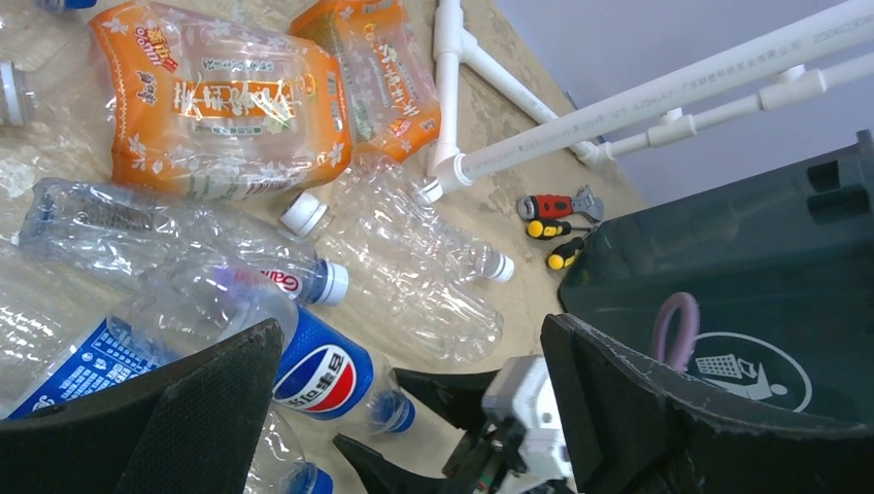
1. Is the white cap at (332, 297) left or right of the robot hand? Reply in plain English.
The answer is left.
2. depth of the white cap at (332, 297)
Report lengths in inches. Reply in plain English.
Somewhere near 13 in.
